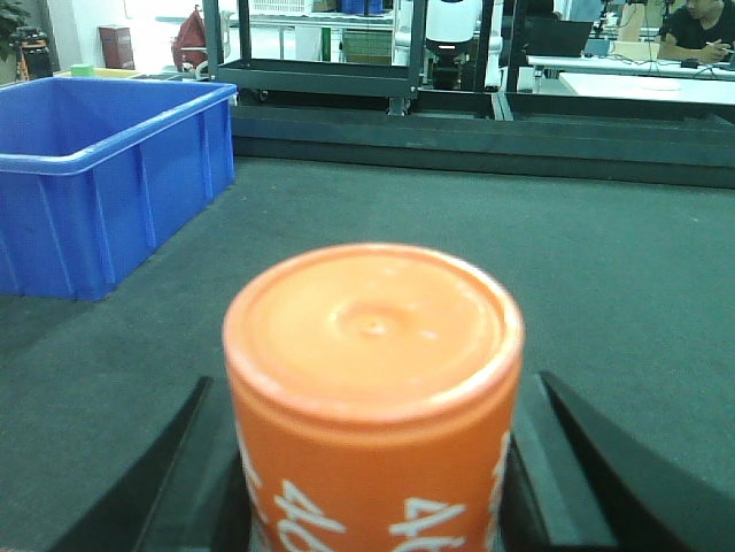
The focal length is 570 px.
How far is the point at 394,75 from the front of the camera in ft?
6.355

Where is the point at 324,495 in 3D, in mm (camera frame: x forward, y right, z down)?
(81, -6, 34)

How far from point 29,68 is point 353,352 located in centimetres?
182.2

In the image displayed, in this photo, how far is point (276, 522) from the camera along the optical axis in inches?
2.94

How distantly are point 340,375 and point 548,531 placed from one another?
0.107ft

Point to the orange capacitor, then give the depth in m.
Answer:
(374, 380), 0.079 m

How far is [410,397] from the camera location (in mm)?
77

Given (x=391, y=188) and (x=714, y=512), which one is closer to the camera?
(x=714, y=512)

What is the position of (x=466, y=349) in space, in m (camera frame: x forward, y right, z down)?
(0.084, 0.014, 0.014)

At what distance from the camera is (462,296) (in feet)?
0.312

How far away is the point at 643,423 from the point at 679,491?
0.484 meters

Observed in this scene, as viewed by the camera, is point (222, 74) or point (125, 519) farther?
point (222, 74)

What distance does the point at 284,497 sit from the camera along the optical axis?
8.0cm

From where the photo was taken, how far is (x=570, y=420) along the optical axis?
0.092 m

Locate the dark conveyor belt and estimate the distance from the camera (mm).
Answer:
[551, 276], 743 mm

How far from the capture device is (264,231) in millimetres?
850

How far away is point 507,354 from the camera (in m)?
0.084

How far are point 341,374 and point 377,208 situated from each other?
87.0cm

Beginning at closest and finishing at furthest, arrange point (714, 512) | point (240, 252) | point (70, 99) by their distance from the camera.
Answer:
point (714, 512)
point (240, 252)
point (70, 99)
